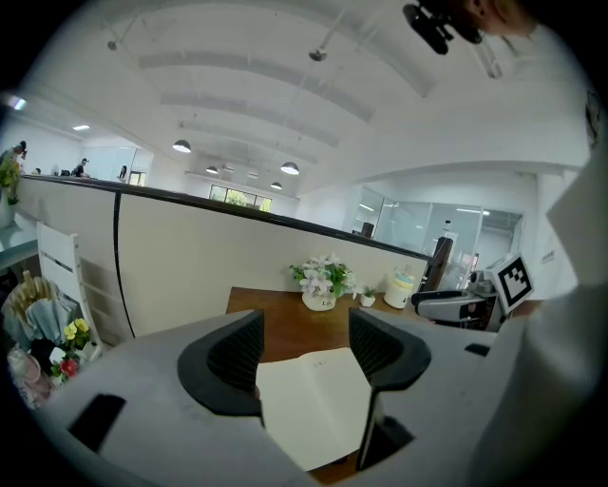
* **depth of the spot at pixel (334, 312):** 48.5 cm.
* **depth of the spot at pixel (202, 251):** 41.8 cm.
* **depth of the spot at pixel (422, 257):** 90.3 cm.
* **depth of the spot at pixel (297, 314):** 42.9 cm.
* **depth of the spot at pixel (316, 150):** 402.2 cm.
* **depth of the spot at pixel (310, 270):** 43.9 cm.
